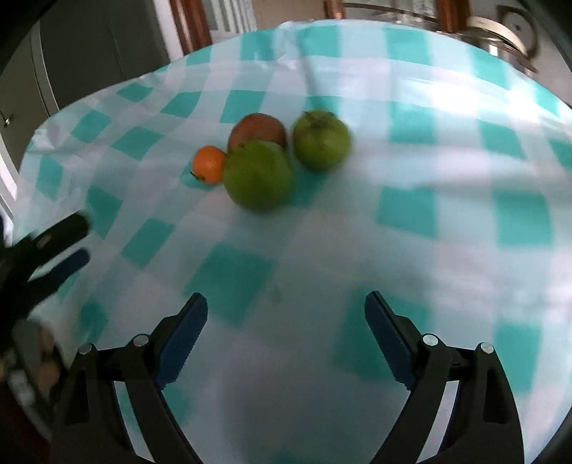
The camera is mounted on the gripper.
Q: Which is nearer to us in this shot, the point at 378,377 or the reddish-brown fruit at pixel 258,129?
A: The point at 378,377.
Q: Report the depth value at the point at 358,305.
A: 12.6 cm.
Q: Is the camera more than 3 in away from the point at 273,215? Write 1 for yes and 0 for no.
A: 1
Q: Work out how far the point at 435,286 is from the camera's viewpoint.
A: 12.3 cm.
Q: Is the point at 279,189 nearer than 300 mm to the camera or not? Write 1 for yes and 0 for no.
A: 1
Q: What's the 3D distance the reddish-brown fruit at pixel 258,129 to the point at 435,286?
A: 19.6 cm.
